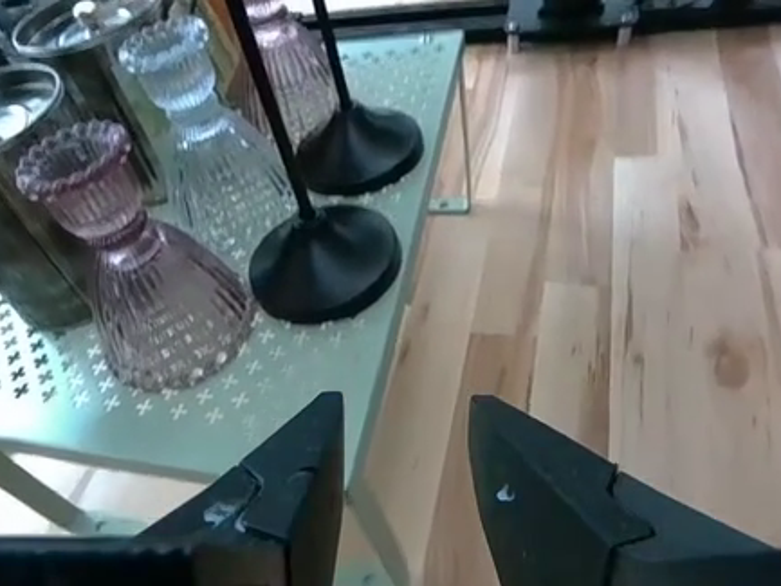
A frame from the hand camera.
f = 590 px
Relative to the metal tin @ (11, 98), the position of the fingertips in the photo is lower.
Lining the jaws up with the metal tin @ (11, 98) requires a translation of 6.0 inches to the left and 2.5 inches up.
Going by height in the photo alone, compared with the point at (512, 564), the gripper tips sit higher.
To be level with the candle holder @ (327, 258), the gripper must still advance 5.7 inches.
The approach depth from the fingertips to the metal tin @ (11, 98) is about 6.4 inches.
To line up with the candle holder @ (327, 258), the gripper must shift left.
